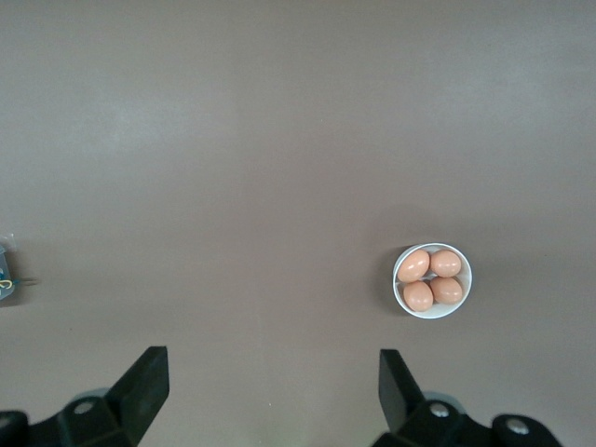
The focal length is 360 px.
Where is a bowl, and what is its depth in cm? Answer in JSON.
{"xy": [440, 311], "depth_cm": 54.7}
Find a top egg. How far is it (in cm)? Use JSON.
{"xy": [445, 263], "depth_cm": 53.0}
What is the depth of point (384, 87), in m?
0.532
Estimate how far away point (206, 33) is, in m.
0.519
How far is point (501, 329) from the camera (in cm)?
59.8
